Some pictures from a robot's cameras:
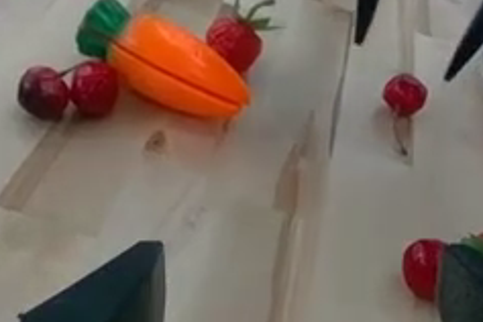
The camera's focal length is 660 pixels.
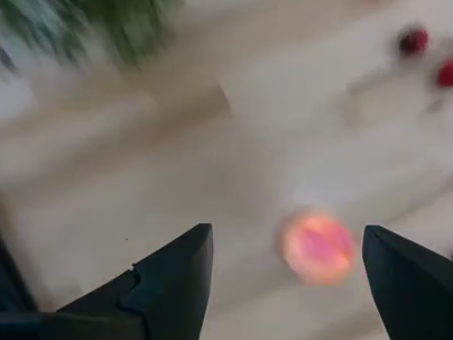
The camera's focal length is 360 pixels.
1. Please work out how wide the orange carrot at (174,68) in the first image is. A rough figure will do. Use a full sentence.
The orange carrot at (174,68) in the first image measures 4 centimeters across.
